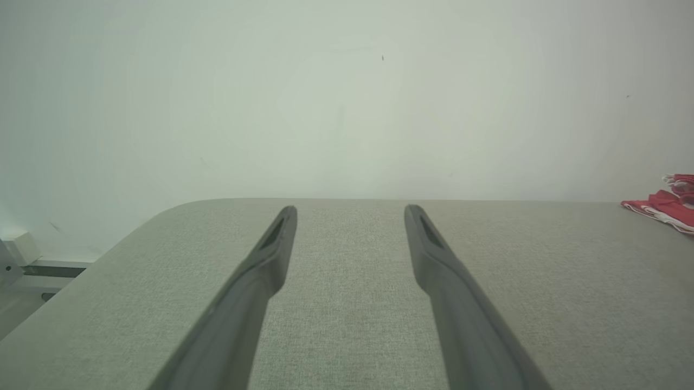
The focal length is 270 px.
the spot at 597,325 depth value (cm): 23.4
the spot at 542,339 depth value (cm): 22.4
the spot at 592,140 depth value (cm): 60.5
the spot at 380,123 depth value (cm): 58.7
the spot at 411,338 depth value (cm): 22.5
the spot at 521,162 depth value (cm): 62.7
